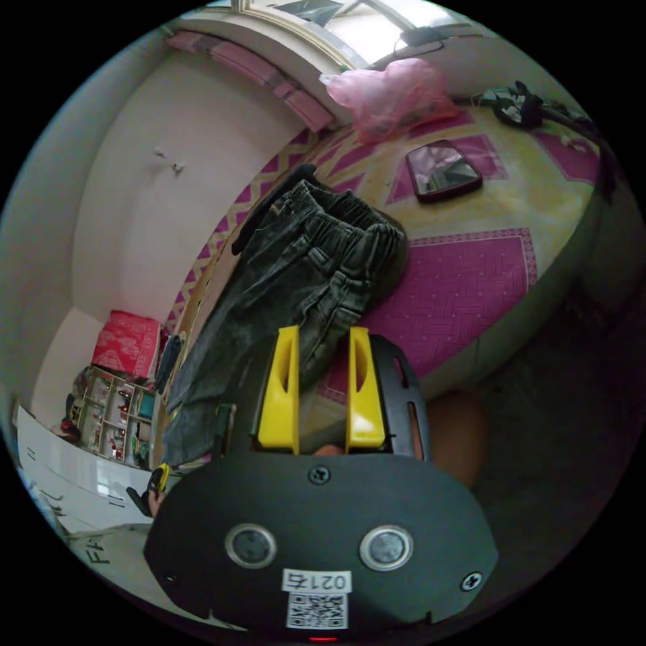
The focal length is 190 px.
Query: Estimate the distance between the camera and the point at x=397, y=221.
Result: 0.256 metres
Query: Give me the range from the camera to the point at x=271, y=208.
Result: 0.534 metres
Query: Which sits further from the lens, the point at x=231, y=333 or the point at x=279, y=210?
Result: the point at x=279, y=210
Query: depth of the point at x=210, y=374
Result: 0.485 metres
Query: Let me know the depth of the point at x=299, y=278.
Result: 0.340 metres
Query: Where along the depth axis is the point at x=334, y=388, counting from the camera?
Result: 0.233 metres
